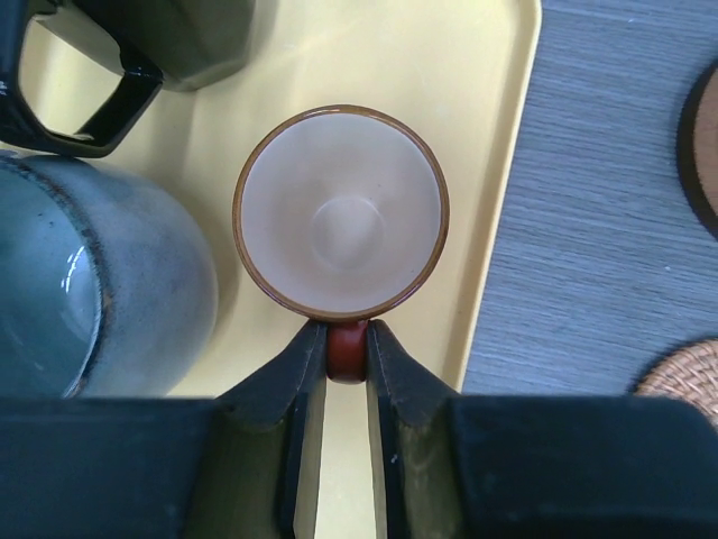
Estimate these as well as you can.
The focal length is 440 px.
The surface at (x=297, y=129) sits 13 cm from the camera.
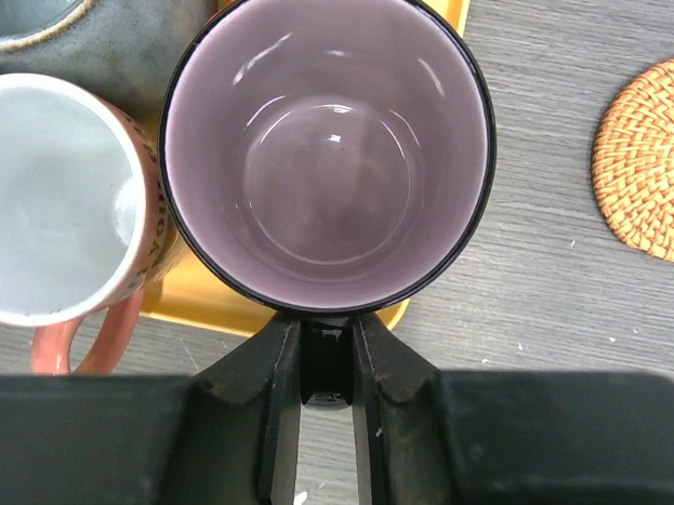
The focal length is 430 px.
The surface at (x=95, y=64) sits 13 cm from the camera.
